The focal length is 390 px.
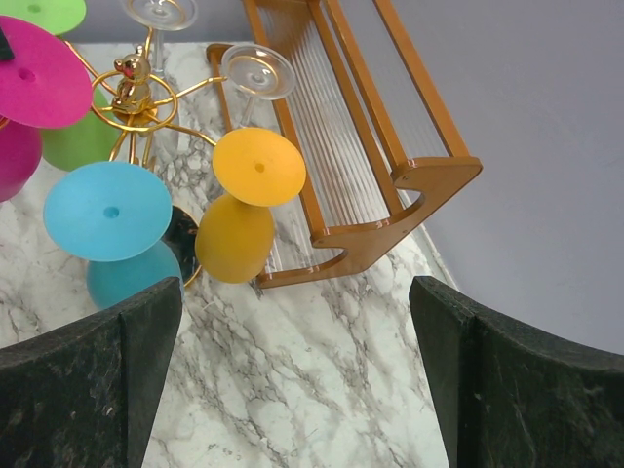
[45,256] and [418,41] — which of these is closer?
[45,256]

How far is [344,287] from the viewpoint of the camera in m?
0.633

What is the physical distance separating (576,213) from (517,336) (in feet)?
1.740

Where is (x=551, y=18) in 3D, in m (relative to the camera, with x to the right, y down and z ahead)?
(0.303, -0.278, 0.483)

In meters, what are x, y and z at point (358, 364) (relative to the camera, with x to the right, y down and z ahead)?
(0.067, 0.194, 0.580)

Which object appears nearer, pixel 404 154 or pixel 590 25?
pixel 404 154

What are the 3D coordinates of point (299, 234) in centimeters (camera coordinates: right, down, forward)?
(-2.4, -0.2, 64.9)

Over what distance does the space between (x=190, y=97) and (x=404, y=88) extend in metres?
0.427

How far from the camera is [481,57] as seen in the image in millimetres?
577

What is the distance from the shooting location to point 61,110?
0.255 m

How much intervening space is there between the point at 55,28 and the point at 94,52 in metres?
0.465

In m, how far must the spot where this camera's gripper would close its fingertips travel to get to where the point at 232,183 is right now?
0.160

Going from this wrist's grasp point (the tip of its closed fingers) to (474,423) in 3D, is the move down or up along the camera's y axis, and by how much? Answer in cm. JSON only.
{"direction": "down", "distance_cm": 2.8}

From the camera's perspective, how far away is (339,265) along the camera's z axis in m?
0.580

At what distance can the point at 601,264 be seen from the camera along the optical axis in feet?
1.645

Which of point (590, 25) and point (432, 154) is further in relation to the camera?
point (590, 25)

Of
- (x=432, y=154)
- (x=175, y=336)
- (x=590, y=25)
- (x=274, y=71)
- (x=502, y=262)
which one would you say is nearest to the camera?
(x=175, y=336)

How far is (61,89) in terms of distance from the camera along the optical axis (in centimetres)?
25.9

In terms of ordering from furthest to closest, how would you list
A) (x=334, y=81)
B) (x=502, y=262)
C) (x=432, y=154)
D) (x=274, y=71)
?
(x=334, y=81) → (x=502, y=262) → (x=432, y=154) → (x=274, y=71)

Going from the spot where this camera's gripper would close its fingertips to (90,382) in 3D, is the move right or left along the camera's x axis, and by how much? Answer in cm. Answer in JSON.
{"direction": "left", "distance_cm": 4.4}

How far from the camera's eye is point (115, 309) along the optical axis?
4.23 inches

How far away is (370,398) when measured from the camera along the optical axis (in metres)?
0.562

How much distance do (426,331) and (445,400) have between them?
23 millimetres

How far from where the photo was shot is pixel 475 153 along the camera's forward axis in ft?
2.054

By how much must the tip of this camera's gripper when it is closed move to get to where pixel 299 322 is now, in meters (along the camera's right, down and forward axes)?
(-0.014, 0.112, 0.430)

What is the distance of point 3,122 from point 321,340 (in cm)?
45.2

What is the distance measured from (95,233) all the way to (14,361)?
0.188 m
